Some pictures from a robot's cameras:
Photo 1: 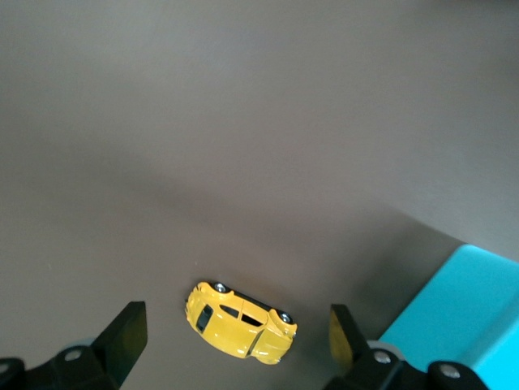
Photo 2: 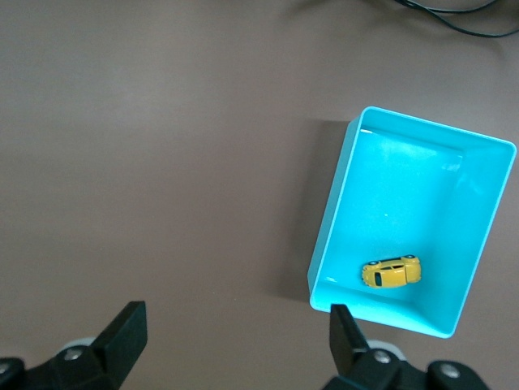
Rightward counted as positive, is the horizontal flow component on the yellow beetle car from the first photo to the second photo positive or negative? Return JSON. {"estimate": "positive"}
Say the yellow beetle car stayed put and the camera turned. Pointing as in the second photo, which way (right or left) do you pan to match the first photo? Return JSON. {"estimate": "right"}
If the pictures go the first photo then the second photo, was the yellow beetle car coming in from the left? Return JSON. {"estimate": "yes"}
